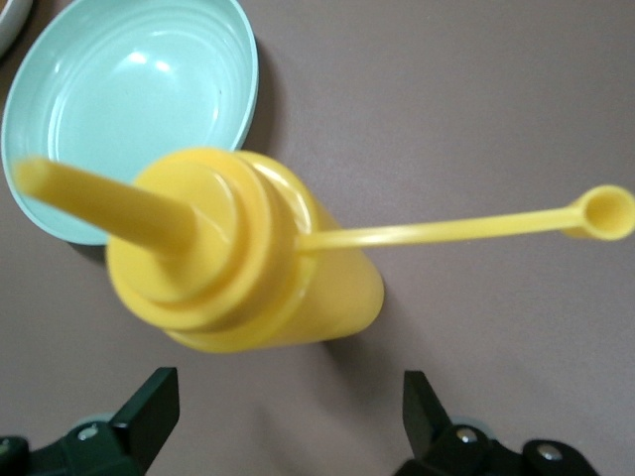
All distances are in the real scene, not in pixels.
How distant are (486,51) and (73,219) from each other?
28.2 cm

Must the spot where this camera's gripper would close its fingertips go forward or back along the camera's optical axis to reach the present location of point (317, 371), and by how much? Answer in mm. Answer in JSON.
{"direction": "forward", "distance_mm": 47}

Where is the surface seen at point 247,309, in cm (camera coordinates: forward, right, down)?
(7.4, -1.4, 1.3)

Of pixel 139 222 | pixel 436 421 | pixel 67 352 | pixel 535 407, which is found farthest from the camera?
pixel 67 352

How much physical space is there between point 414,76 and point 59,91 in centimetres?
26.3

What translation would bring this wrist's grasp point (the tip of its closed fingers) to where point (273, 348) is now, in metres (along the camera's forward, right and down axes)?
(0.056, -0.016, 0.003)

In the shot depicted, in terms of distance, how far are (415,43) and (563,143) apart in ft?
0.345

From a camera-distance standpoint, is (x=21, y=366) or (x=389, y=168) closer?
(x=389, y=168)

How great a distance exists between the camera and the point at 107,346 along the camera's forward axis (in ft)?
0.815

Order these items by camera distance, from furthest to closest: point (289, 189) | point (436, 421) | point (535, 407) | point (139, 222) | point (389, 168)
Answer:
point (389, 168) > point (535, 407) > point (436, 421) > point (289, 189) > point (139, 222)

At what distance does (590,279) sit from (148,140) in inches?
11.00

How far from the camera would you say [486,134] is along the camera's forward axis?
0.214m

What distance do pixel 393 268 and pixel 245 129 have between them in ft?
0.384

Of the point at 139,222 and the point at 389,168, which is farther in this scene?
the point at 389,168

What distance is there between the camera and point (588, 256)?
188 mm

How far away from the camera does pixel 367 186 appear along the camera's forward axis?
0.738 ft

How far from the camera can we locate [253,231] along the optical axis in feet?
0.235

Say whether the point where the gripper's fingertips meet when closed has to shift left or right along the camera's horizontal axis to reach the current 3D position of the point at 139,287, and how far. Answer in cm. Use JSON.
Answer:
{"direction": "left", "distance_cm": 2.4}

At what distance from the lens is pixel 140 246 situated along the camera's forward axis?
0.218ft

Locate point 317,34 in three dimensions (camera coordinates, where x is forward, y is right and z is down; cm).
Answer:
(25.6, -0.2, -13.8)

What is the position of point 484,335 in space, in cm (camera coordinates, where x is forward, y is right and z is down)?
(19.3, 8.3, 4.8)

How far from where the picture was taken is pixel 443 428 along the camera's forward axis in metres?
0.112

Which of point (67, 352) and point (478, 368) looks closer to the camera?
point (478, 368)

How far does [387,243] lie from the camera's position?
7.5cm

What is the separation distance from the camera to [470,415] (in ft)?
0.614

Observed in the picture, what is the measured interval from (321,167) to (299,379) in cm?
12.5

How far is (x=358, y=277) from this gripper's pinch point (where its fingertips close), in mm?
62
